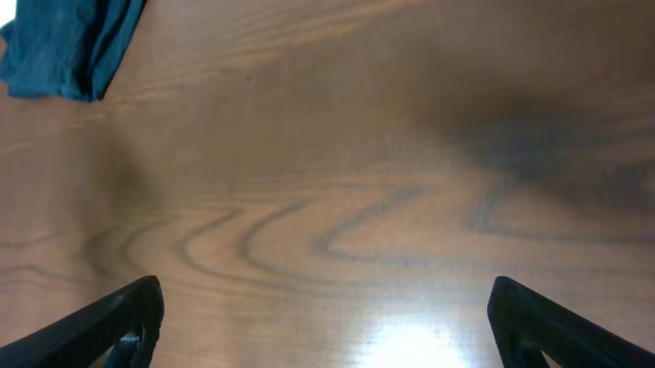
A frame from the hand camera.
[request] I want to know how far the point at x=587, y=312 is from the camera. Give it in cm. Format: JSON
[reply] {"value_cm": 22.0}
[request] How far back from the lens is the point at x=604, y=224 (cm)? Format: JSON
[reply] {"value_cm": 22.5}
[request] Along the viewing direction, how far away is the point at x=464, y=229 (cm)? Format: JSON
[reply] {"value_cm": 26.4}
[request] How far off is the point at x=464, y=229 from the point at x=222, y=253 (cm)? Format: JSON
[reply] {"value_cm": 25.3}
[request] depth check: the point at x=385, y=176 vs the point at x=24, y=285, which is farther
Format: JSON
[reply] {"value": "point at x=24, y=285"}
[request] Given the point at x=289, y=301 and the point at x=222, y=253, return the one closer to the camera. Format: JSON
[reply] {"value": "point at x=289, y=301"}
[request] what is distance between the point at x=587, y=312 and the point at x=385, y=176
Give it in cm. Format: JSON
[reply] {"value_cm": 17.3}
[request] Calculate the distance from the point at x=289, y=301 to the point at x=24, y=285. Give it in cm. Format: JSON
[reply] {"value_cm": 52.7}
